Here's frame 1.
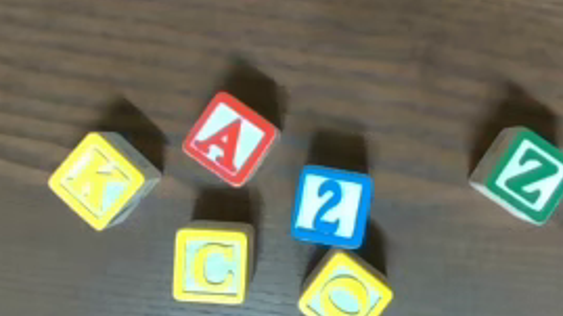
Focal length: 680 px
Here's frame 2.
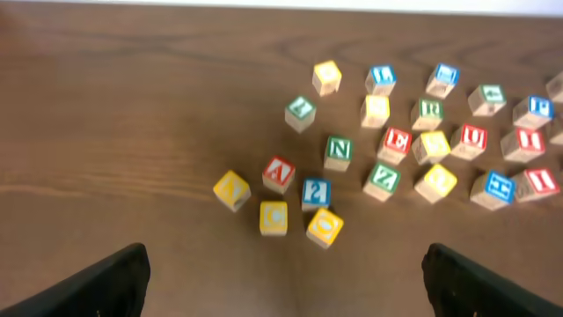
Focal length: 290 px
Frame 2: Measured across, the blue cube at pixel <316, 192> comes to 3.1cm.
